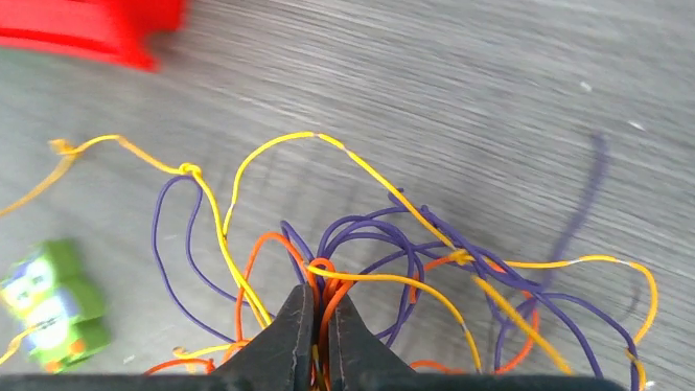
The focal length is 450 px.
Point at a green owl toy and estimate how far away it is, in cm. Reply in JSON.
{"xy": [55, 300], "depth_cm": 25.1}
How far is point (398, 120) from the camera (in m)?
0.186
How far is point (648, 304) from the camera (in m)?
0.157
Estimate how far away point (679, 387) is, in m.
0.156
